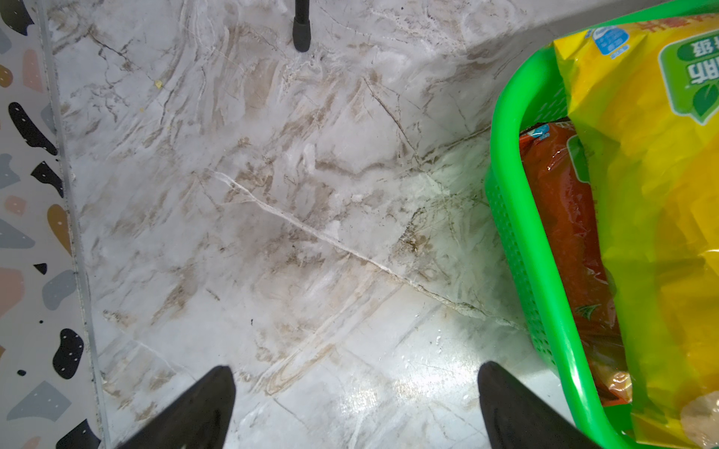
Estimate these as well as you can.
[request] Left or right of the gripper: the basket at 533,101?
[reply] right
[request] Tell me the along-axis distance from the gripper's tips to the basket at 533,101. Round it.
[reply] 12 cm
